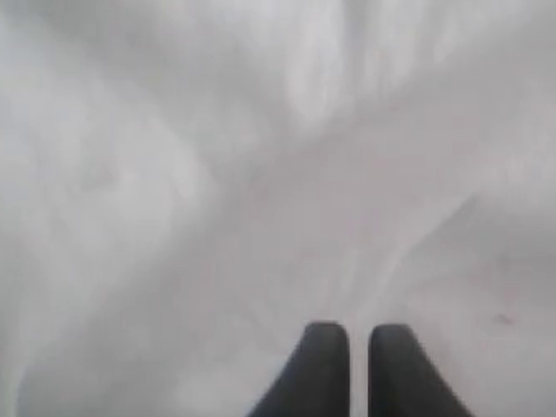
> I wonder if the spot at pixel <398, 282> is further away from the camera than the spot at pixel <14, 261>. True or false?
True
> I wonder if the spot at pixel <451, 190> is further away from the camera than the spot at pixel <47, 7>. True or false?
True
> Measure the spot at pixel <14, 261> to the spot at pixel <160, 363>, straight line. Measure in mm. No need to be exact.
Approx. 41 millimetres
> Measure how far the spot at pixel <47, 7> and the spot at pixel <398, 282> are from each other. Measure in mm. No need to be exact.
Approx. 108 millimetres
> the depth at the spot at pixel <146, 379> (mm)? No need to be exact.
Approx. 184 millimetres
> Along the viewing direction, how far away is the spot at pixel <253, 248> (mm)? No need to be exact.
Approx. 185 millimetres
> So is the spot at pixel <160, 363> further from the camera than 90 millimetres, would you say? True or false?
True
